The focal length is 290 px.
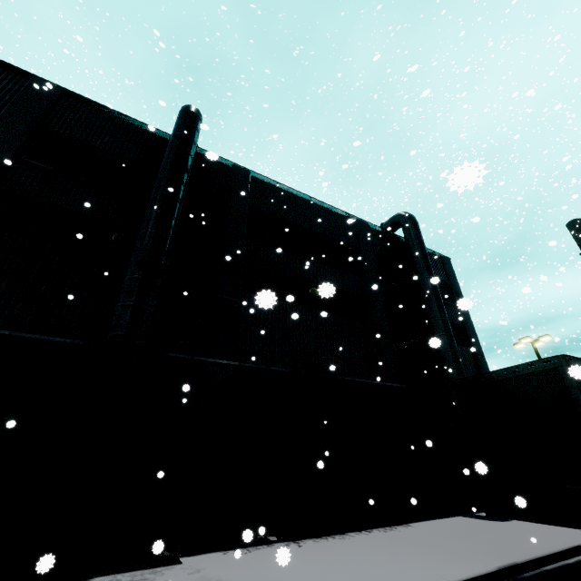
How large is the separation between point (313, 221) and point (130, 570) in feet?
48.0

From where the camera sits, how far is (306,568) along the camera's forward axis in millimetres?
6199

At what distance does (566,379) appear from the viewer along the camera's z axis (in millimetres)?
5645

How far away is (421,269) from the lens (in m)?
16.2

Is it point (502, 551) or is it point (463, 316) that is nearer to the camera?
point (502, 551)

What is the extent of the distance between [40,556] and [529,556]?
10.8m

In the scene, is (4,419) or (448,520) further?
(448,520)

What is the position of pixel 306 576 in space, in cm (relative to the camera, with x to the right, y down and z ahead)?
(32, 571, 579)

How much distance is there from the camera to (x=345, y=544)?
798 centimetres

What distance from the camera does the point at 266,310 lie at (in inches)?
465

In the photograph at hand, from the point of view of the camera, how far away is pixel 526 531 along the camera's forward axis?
29.8 ft

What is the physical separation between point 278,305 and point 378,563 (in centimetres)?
829

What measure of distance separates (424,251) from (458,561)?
44.9 feet

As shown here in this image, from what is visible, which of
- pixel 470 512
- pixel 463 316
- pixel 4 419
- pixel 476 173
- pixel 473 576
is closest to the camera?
pixel 476 173

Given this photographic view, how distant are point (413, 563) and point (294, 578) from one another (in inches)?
109

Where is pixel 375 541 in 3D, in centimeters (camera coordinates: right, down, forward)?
(240, 709, 821)

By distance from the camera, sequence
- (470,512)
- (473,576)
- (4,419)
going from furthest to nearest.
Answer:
(470,512) → (4,419) → (473,576)

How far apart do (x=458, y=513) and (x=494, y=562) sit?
700cm

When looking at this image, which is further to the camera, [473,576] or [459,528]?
[459,528]

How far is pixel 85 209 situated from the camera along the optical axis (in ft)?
32.9

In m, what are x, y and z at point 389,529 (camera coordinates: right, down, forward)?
(3.26, 7.85, 9.54)

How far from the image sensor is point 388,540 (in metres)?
8.28

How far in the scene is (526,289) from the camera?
418 cm
